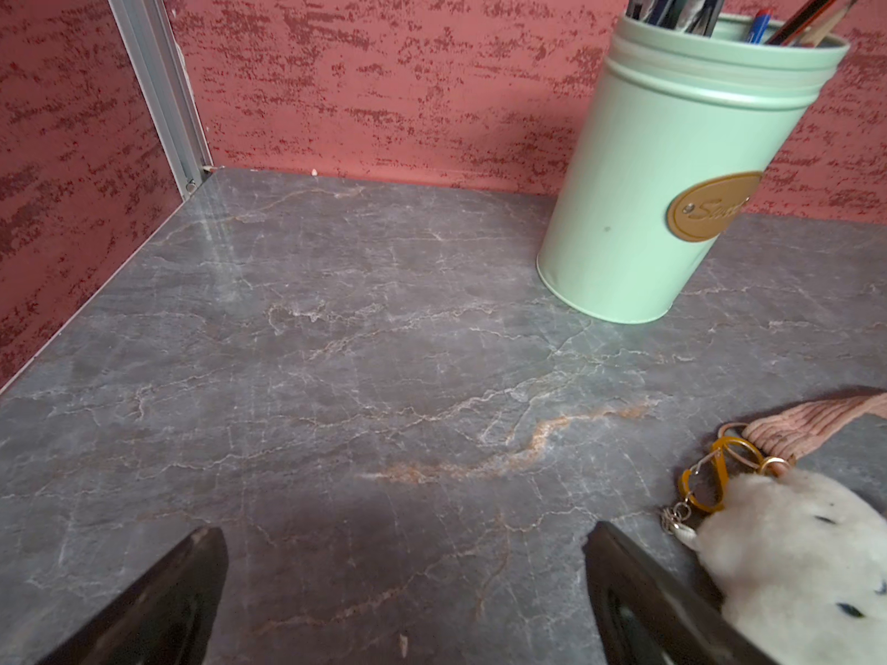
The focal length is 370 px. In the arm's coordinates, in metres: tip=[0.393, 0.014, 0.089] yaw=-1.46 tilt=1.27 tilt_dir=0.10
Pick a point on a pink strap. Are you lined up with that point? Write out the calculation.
Pink strap: at (793, 433)
Going straight down, the gripper lands at: (392, 616)
Offset right in the image ≈ 0.225 m
Offset up in the image ≈ 0.081 m
Image right, in the arm's axes = (cos(yaw), sin(yaw)) = (cos(-1.46), sin(-1.46)) = (0.111, -0.994)
Image up, in the arm's axes = (-sin(yaw), cos(yaw)) = (0.994, 0.111)
Move = offset right × image right + offset up × image up = 0.225 × (0.111, -0.994) + 0.081 × (0.994, 0.111) = (0.105, -0.215) m
Goal = tip + move = (0.393, 0.014) + (0.105, -0.215) = (0.498, -0.201) m
Length of the move = √(0.105² + (-0.215)²) = 0.239 m
Lined up (within 0.02 m)? 0.239 ≥ 0.02, so no
